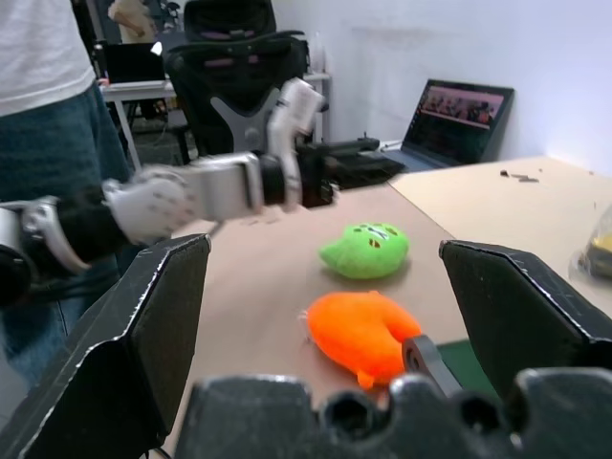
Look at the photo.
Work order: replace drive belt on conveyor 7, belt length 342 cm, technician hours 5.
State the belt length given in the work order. 342 cm
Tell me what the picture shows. A gripper's dark jaws frame a tabletop with an orange and a green soft toy, while a white and black robot arm reaches in from the left and an open laptop sits near the wall.
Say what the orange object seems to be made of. It seems to be made of soft, plush fabric.
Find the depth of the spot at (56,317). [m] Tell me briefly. 0.665 meters, roughly.
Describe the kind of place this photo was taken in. It looks like an indoor lab or workspace with tables, an office chair and computers.
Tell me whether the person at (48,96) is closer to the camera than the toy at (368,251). Nope.
